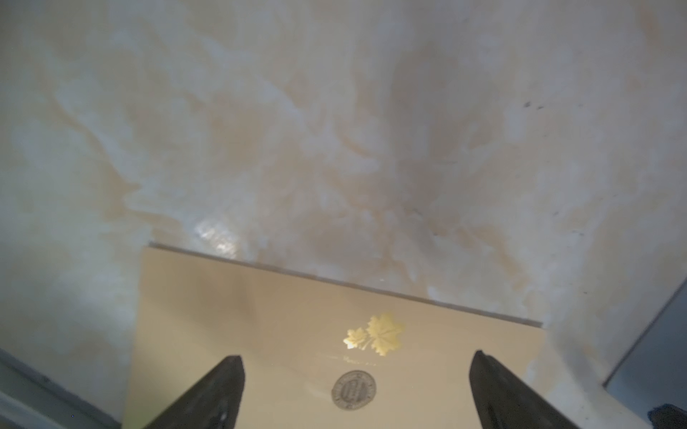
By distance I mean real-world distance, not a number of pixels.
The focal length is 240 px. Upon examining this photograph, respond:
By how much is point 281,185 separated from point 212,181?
0.096ft

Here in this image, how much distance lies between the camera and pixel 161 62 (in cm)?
9.4

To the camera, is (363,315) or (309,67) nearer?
(309,67)

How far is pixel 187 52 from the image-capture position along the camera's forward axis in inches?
3.73

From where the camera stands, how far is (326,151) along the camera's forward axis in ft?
0.362

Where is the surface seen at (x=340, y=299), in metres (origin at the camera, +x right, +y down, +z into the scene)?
(-0.006, 0.035, 0.124)

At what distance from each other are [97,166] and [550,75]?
0.688 feet

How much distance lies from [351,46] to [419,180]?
64 mm

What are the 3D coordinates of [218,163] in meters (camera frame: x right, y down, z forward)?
(-0.058, -0.026, 0.104)

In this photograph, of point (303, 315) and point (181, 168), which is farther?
point (303, 315)

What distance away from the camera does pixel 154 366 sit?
0.378 ft

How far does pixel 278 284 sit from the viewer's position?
0.386 feet

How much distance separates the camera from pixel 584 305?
0.153m

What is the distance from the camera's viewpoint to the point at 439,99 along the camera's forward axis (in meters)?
0.114

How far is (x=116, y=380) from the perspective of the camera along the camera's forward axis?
0.114m

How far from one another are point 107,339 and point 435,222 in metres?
0.165

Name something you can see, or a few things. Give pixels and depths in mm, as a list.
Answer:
- gold maple leaf (375,333): 131 mm
- round seal (353,390): 136 mm
